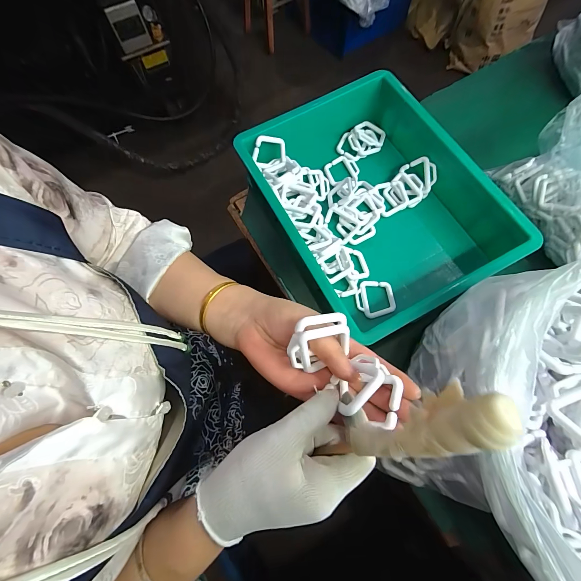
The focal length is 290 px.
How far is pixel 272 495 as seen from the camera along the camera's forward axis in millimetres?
192

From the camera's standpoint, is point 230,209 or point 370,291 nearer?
point 370,291

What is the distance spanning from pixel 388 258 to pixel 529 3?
2.000m

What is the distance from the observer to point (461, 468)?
28.6 cm

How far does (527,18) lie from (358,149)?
1.872 meters

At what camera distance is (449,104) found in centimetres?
56.6

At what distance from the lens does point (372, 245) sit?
17.39 inches

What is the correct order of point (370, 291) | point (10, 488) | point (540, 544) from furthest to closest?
1. point (370, 291)
2. point (540, 544)
3. point (10, 488)

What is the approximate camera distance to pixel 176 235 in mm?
327

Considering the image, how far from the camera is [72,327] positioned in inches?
6.76

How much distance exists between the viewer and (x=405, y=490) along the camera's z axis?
1019mm

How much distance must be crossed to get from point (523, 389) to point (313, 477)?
0.558 feet

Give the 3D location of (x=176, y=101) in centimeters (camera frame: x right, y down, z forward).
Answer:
(-57.1, -94.4, 143.9)

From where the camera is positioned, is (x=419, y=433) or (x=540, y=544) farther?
(x=540, y=544)

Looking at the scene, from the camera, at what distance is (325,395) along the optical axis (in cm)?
22.4

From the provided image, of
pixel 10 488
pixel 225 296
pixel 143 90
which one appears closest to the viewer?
pixel 10 488

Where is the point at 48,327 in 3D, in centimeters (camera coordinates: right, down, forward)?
(-13.6, 2.1, 16.1)

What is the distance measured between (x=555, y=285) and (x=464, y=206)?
23.7 centimetres

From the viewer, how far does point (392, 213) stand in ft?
1.463

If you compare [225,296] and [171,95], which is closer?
[225,296]

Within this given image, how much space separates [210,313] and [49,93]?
1587 millimetres

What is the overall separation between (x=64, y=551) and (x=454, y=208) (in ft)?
1.770

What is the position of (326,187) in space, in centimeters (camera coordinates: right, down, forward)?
(6.0, -17.0, 47.2)
